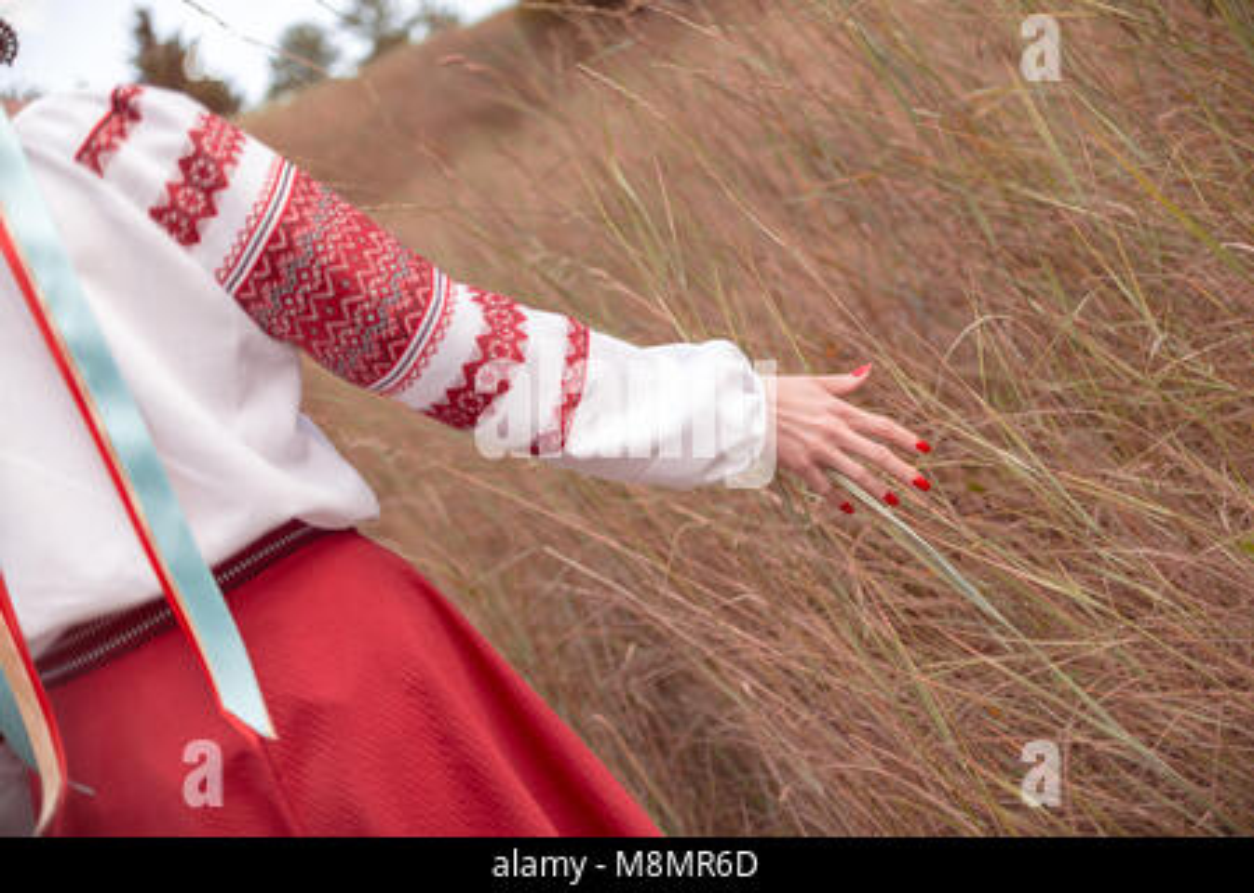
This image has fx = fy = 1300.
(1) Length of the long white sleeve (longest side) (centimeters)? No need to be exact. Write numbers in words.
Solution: fifty-six centimetres
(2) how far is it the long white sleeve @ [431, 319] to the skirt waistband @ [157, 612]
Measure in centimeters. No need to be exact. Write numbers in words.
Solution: thirty-one centimetres
